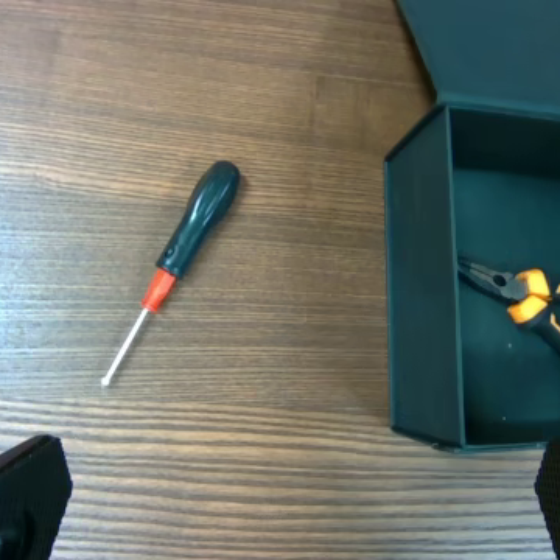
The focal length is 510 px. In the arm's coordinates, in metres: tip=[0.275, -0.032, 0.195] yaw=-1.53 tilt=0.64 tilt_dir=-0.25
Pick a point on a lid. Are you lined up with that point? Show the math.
Lid: at (557, 59)
Going straight down, the gripper lands at: (230, 392)
Gap right in the picture ≈ 0.191 m
Gap up in the picture ≈ 0.204 m
Picture right, in the arm's axes = (cos(yaw), sin(yaw)) = (cos(-1.53), sin(-1.53)) = (0.041, -0.999)
Picture up, in the arm's axes = (-sin(yaw), cos(yaw)) = (0.999, 0.041)
Move = gap right × picture right + gap up × picture up = 0.191 × (0.041, -0.999) + 0.204 × (0.999, 0.041) = (0.212, -0.182) m
Target = tip + move = (0.275, -0.032) + (0.212, -0.182) = (0.487, -0.214) m
Distance to move = √(0.212² + (-0.182)²) = 0.279 m
Lined up (within 0.02 m)? 0.279 ≥ 0.02, so no
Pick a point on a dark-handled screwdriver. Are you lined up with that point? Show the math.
Dark-handled screwdriver: at (215, 192)
Going straight down, the gripper lands at: (230, 392)
Gap right in the picture ≈ -0.013 m
Gap up in the picture ≈ 0.116 m
Picture right, in the arm's axes = (cos(yaw), sin(yaw)) = (cos(-1.53), sin(-1.53)) = (0.041, -0.999)
Picture up, in the arm's axes = (-sin(yaw), cos(yaw)) = (0.999, 0.041)
Move = gap right × picture right + gap up × picture up = -0.013 × (0.041, -0.999) + 0.116 × (0.999, 0.041) = (0.115, 0.018) m
Target = tip + move = (0.275, -0.032) + (0.115, 0.018) = (0.390, -0.014) m
Distance to move = √(0.115² + 0.018²) = 0.116 m
Lined up (within 0.02 m)? 0.116 ≥ 0.02, so no
